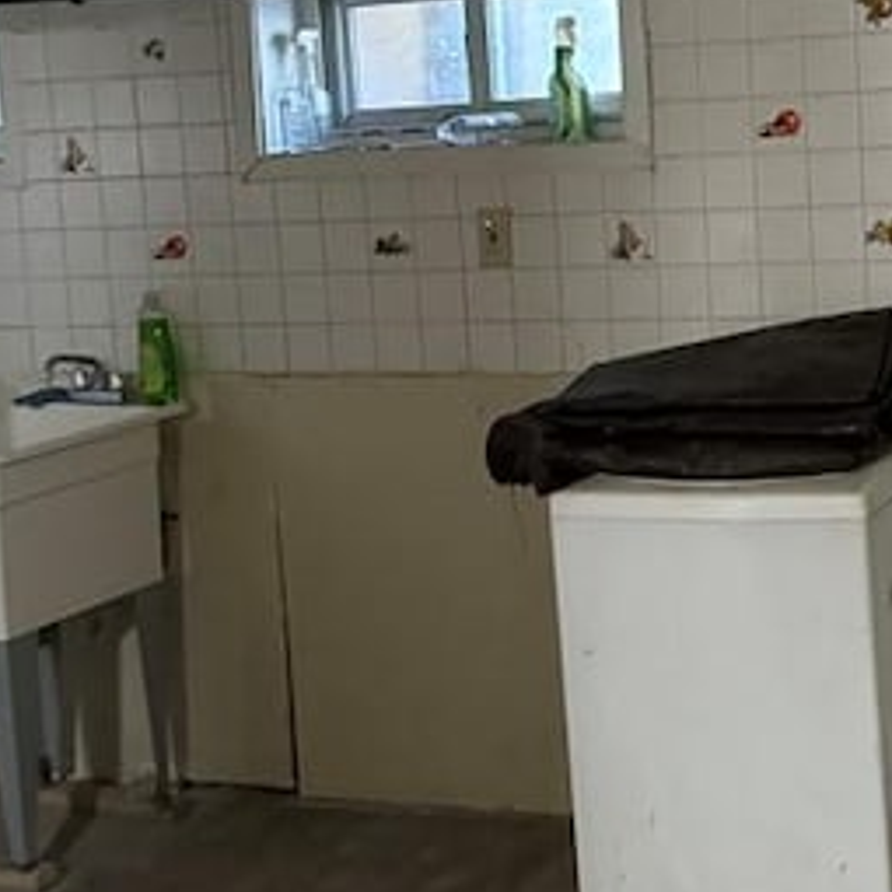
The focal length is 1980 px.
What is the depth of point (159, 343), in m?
4.23
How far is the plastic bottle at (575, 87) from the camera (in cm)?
399.0
